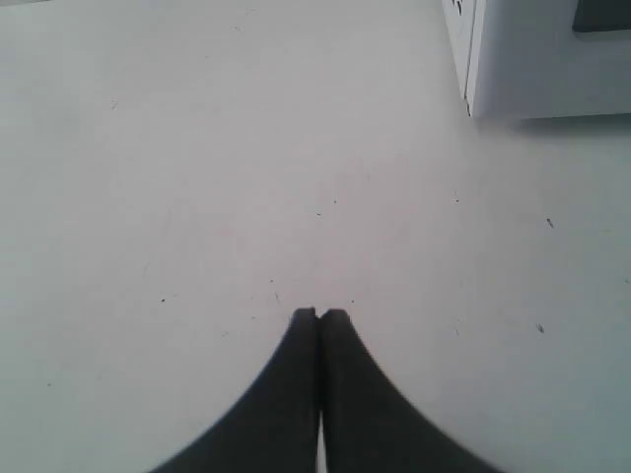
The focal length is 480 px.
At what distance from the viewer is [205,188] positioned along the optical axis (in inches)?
14.52

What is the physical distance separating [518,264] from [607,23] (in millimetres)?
154

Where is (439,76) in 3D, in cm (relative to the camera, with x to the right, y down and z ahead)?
(11.2, -12.4, 43.5)

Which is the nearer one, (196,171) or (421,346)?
(421,346)

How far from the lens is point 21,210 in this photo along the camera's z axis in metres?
0.376

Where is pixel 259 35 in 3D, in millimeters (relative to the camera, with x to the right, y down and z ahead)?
(-60, -198, 539)

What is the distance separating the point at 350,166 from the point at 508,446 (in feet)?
0.696

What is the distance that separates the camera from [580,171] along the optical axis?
0.332m

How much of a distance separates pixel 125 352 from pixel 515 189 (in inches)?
10.40

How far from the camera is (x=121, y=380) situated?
0.262 meters

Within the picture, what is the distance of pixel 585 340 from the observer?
0.249 metres

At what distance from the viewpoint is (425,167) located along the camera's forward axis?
35.5cm

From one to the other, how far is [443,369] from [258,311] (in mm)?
107

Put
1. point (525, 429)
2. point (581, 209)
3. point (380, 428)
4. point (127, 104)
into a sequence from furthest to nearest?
point (127, 104), point (581, 209), point (525, 429), point (380, 428)

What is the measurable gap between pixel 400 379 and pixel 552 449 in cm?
7.1

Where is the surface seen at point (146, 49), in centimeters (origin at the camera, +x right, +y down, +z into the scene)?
(-18.8, -18.5, 54.9)

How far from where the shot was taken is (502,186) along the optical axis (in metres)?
0.331

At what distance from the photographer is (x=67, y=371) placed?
270 mm

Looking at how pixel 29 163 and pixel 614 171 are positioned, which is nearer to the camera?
pixel 614 171

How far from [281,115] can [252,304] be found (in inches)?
7.69

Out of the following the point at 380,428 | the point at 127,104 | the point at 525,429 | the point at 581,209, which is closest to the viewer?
the point at 380,428

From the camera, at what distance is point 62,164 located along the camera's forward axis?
413 mm

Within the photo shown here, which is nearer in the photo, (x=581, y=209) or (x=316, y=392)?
(x=316, y=392)
